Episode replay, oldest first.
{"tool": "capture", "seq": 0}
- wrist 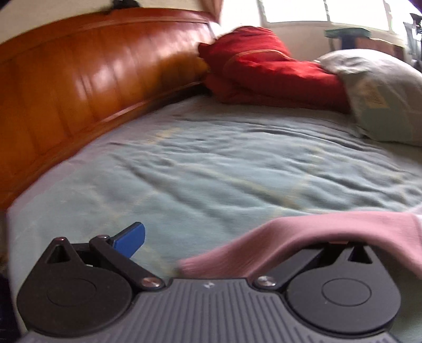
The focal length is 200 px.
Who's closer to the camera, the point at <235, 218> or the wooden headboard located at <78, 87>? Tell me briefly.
Looks like the point at <235, 218>.
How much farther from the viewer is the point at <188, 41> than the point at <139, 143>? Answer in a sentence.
The point at <188, 41> is 40.9 centimetres farther back.
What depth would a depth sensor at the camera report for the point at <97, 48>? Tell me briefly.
Roughly 54.9 centimetres from the viewpoint.
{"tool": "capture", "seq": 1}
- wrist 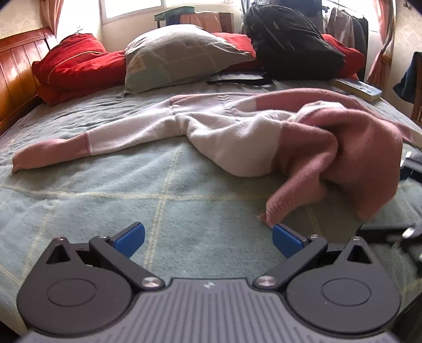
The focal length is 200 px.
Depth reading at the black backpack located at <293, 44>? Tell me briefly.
47.7 centimetres, roughly.
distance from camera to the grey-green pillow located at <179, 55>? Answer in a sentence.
It's about 55.5 centimetres away.
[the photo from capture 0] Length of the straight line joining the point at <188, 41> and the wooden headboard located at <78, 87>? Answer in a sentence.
It comes to 66.3 centimetres.
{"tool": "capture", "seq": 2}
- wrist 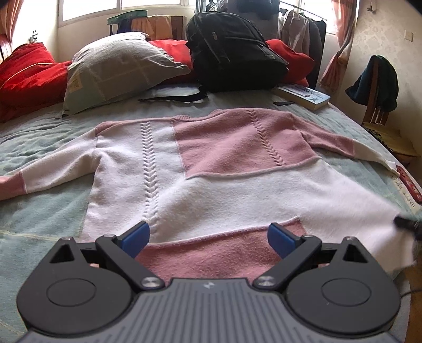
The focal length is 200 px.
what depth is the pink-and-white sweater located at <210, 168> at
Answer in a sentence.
It's roughly 30.1 centimetres from the lens.
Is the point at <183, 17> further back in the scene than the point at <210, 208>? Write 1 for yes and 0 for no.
1
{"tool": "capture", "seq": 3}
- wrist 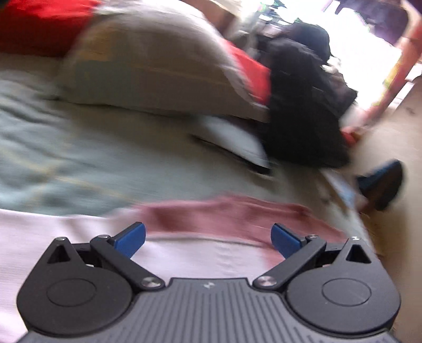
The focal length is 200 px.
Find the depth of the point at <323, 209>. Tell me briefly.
About 47.8 centimetres from the camera.
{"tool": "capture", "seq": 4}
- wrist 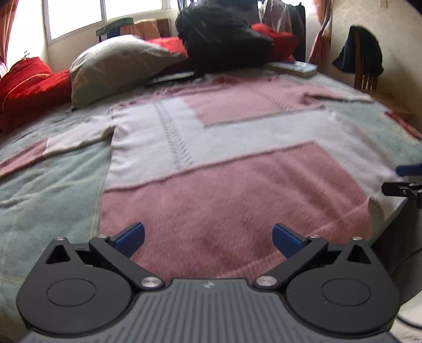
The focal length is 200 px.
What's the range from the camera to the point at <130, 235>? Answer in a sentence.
Its depth is about 11.2 centimetres.
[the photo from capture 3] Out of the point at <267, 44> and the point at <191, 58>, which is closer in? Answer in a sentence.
The point at <191, 58> is nearer.
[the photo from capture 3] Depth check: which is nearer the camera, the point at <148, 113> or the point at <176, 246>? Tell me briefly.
Going with the point at <176, 246>.
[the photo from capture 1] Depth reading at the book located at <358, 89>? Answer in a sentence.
That's 54.4 centimetres.
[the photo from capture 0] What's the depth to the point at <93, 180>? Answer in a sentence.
I'd estimate 34.7 centimetres.
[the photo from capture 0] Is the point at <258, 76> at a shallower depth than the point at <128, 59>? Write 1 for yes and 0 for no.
1
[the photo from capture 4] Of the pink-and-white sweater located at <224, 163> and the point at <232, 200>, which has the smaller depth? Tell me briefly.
Closer: the point at <232, 200>
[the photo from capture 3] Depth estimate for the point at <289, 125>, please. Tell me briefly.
Looks like 43.0 centimetres.
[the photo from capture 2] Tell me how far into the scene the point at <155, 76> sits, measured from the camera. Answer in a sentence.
The camera is 56.6 centimetres from the point at <155, 76>.
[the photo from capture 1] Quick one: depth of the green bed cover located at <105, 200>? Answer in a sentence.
It's roughly 20.7 centimetres from the lens.
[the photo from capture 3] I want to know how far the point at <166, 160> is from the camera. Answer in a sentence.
The depth is 28.5 centimetres.
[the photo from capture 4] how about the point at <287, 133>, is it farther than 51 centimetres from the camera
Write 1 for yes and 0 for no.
0
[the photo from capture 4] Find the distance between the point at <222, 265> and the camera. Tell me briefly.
Around 14.4 centimetres.
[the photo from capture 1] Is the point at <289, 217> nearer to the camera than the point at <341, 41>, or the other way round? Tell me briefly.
the point at <289, 217>
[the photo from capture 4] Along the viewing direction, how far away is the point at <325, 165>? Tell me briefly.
Around 22.5 centimetres.
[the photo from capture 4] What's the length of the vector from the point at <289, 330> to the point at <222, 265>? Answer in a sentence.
The distance is about 11.2 centimetres.
